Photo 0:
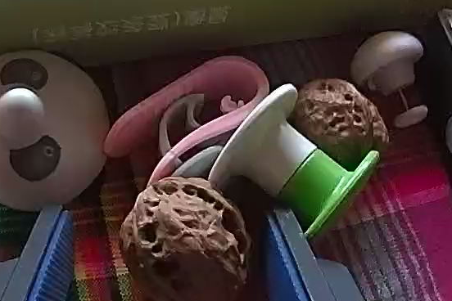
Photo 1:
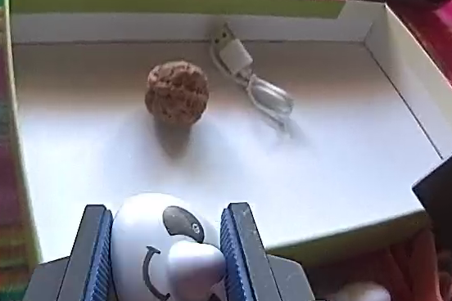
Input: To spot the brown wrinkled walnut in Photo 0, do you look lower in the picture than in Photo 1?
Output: Yes
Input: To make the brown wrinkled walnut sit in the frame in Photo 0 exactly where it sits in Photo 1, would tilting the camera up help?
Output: No
